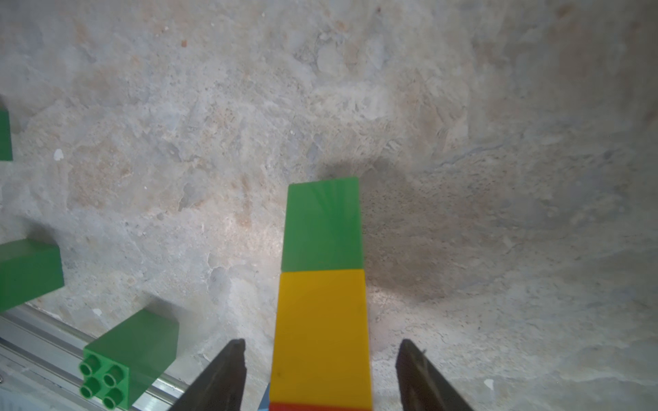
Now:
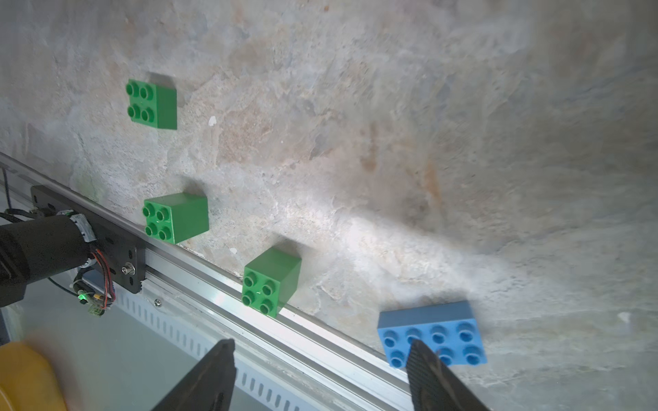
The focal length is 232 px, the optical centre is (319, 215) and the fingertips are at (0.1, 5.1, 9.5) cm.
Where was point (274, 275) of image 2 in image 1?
[122, 357]
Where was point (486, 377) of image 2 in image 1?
out of view
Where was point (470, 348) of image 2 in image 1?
out of view
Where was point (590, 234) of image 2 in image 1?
[455, 304]
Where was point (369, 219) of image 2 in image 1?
[249, 280]
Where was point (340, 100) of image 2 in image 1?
[207, 147]
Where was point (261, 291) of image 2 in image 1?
[103, 381]
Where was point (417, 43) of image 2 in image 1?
[283, 96]
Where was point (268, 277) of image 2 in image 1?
[114, 362]
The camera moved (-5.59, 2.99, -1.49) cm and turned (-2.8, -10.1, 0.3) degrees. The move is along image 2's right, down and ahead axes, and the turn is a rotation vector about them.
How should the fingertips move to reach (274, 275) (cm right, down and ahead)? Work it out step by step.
Match in image 1: (122, 357)
Lens distortion: small
Corrected for the turn = (122, 357) rotated by (2.8, 10.1, -0.3) degrees = (188, 327)
Disparity in x = 188 - 274 = -86 px
Pixels from centre = 188 - 319 = -131 px
Depth = (focal length · move right - pixels from centre · move ahead) / disparity = (232 · (-5.59) - (-131) · (-1.49)) / (-86) = (-1296.88 - 195.19) / (-86) = -1492.07 / (-86) = 17.3 cm
Right of the camera ≈ -3.4 cm
Down from the camera ≈ 4.1 cm
Offset = (right, down, depth) - fingertips = (-3.4, 4.1, 17.3) - (0.1, 5.1, 9.5) = (-3.5, -1.0, 7.8) cm
Would the fingertips close on that exact spot? no
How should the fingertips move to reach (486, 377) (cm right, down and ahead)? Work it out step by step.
Match in image 1: out of view, so can't triangulate
Depth by eye ≈ 17.3 cm
Right of the camera ≈ 12.5 cm
Down from the camera ≈ 11.3 cm
Offset = (right, down, depth) - fingertips = (12.5, 11.3, 17.3) - (0.1, 5.1, 9.5) = (12.4, 6.2, 7.8) cm
Would the fingertips close on that exact spot? no
